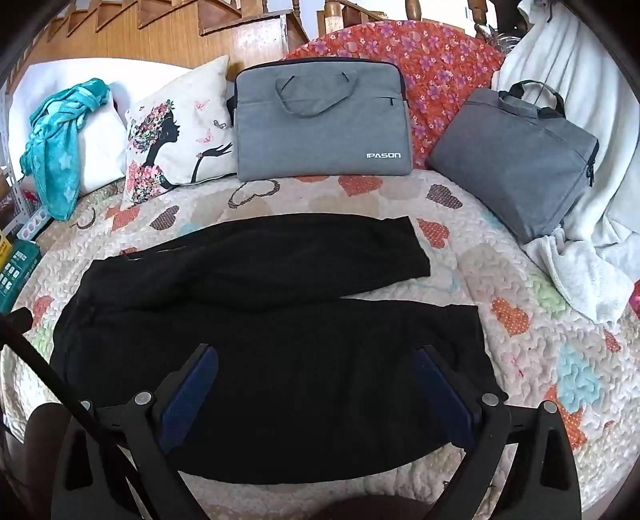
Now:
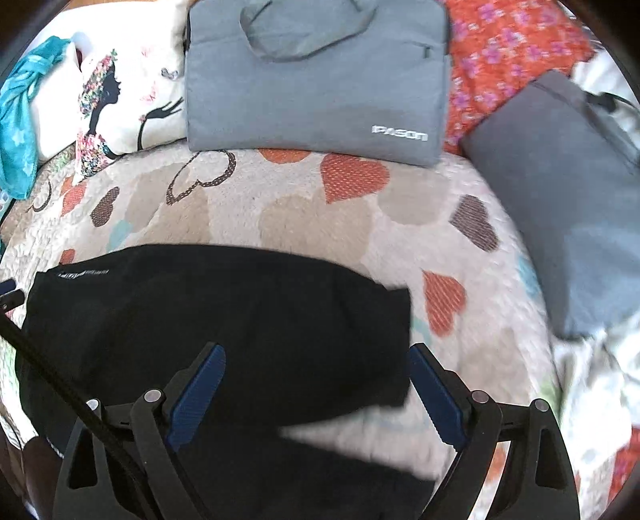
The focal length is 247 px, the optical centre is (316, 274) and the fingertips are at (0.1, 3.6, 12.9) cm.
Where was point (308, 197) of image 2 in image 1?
[336, 195]
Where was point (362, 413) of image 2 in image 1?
[405, 282]
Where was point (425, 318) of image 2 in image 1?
[426, 239]
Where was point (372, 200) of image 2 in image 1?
[376, 193]
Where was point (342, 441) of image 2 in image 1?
[398, 296]
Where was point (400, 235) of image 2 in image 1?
[397, 205]
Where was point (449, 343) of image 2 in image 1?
[446, 250]
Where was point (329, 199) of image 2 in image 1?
[349, 194]
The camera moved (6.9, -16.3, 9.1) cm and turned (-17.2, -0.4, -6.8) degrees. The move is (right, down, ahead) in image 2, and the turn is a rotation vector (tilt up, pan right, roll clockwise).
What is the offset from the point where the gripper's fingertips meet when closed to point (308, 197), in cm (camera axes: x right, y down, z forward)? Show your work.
In image 1: (336, 195)
Lens distortion: small
Without the rotation = (336, 195) rotated by (17.2, 0.4, 6.8) degrees = (357, 105)
Shift in y = 105 - 197 = -92 px
Pixels from centre = 105 - 274 = -169 px
Depth = (focal length * move down - pixels from centre * move ahead) / shift = (247 * (-16.3) - (-169) * 9.1) / (-92) = (-4026.1 - (-1537.9)) / (-92) = -2488.2 / (-92) = 27.0 cm
Right of the camera: about -0.9 cm
Down from the camera: about -8.9 cm
Offset = (right, down, depth) - fingertips = (-0.9, -8.9, 27.0) - (0.1, 3.6, 12.9) = (-1.0, -12.5, 14.1) cm
Would closing now pinch that exact spot? no
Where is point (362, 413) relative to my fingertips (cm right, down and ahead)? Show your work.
In image 1: (405, 282)
Lens distortion: too large to triangulate
Depth by eye: about 16.7 cm
Right of the camera: about 3.6 cm
Down from the camera: about 10.8 cm
Offset = (right, down, depth) - fingertips = (3.6, 10.8, 16.7) - (0.1, 3.6, 12.9) = (3.5, 7.2, 3.8) cm
Would closing now pinch that exact spot? no
